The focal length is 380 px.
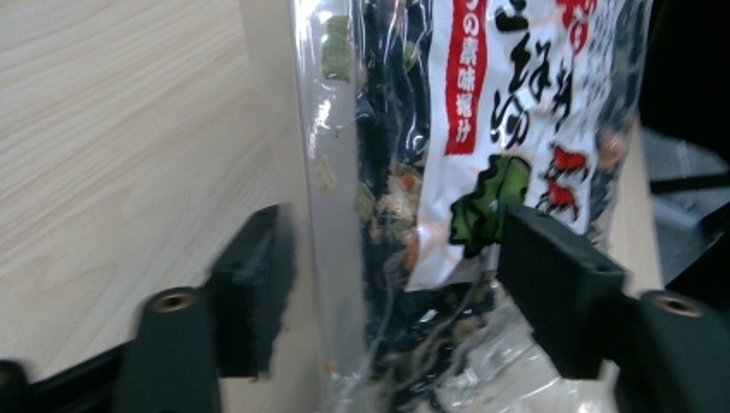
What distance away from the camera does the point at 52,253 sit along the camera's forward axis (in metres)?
0.140

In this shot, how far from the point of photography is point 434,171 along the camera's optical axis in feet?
0.337

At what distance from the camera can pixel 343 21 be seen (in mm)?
74

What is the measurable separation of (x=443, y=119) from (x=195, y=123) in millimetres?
147

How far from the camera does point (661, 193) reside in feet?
3.759

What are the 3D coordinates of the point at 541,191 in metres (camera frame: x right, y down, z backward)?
(0.055, -0.005, -0.116)

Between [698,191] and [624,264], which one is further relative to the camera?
[698,191]

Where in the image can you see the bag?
(481, 129)

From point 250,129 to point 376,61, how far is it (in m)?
0.139

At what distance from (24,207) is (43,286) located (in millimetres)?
38

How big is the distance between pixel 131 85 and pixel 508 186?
0.201 metres

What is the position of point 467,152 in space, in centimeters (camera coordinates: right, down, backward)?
(3.0, -1.6, -10.9)

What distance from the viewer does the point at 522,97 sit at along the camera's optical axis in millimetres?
113

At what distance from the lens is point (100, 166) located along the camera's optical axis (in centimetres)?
16.6

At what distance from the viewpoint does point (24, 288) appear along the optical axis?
13.1cm

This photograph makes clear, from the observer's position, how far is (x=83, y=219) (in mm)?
150

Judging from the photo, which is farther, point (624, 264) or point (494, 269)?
point (624, 264)

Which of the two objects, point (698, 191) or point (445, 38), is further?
point (698, 191)
